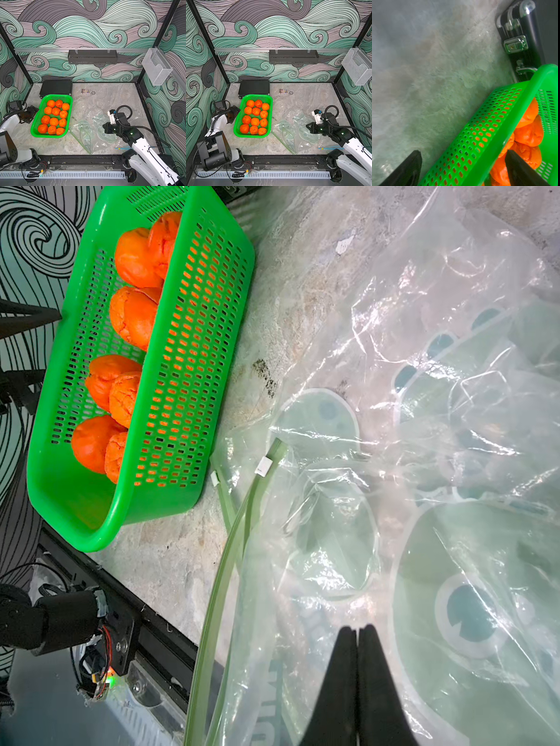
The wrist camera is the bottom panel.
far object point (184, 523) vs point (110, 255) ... point (110, 255)
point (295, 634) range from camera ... 10.2 inches
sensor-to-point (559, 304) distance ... 6.1 inches
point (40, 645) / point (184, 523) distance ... 8.3 inches
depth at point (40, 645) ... 17.2 inches
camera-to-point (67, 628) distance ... 17.6 inches
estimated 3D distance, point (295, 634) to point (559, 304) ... 11.3 inches
